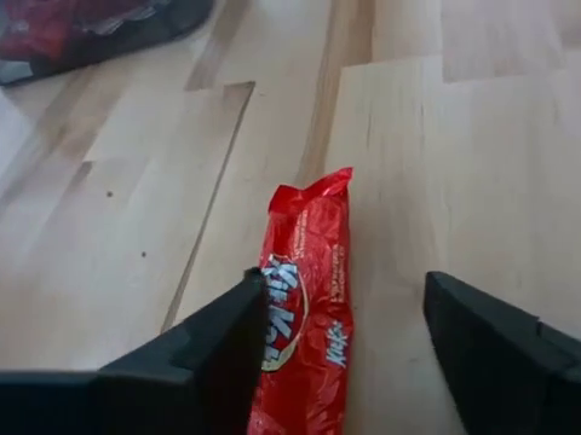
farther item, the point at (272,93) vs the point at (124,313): The point at (272,93).
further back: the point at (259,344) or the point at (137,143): The point at (137,143).
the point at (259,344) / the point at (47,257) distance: 0.108 m.
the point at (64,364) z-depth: 0.125 m.
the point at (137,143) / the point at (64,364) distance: 0.093 m.
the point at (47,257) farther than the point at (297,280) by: 0.059 m.
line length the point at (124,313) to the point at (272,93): 0.100 m.
